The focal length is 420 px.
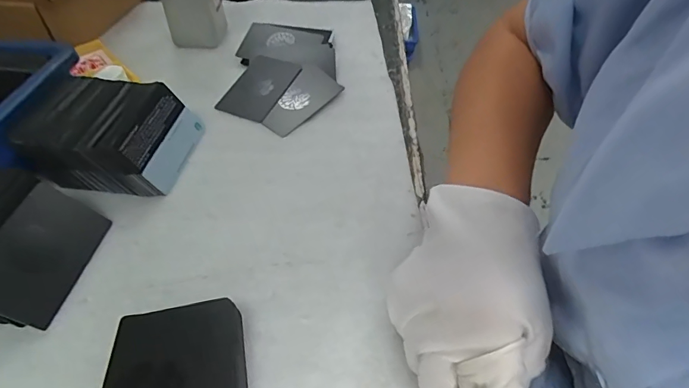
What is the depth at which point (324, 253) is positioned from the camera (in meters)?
0.294

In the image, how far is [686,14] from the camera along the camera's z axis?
181 millimetres

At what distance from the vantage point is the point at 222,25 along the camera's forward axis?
48.4cm

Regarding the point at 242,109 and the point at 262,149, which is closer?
the point at 262,149

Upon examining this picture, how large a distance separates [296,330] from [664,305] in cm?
18.4

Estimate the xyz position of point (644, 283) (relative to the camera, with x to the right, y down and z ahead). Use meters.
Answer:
(0.121, 0.036, 0.168)

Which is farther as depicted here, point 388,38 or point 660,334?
point 388,38

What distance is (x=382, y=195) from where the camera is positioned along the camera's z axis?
33.1 cm

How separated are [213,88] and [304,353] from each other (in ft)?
0.945

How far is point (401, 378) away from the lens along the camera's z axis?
236mm

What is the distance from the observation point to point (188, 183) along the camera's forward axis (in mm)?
338

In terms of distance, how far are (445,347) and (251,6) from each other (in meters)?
0.496

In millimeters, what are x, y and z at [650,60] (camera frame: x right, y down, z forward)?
(139, -60, 188)

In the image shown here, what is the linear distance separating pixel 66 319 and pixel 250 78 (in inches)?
10.53

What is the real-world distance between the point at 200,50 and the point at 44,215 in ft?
0.862

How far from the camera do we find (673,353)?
0.509ft

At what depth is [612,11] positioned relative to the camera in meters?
0.233

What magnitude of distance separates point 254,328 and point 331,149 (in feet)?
0.550

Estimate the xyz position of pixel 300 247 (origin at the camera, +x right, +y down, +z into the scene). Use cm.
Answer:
(-3.1, 3.8, 29.5)

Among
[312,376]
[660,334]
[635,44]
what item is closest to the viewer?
[660,334]

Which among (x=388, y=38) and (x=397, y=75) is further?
(x=388, y=38)

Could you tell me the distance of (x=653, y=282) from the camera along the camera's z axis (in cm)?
16.4

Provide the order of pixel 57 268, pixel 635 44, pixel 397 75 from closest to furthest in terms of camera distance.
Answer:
pixel 635 44, pixel 57 268, pixel 397 75
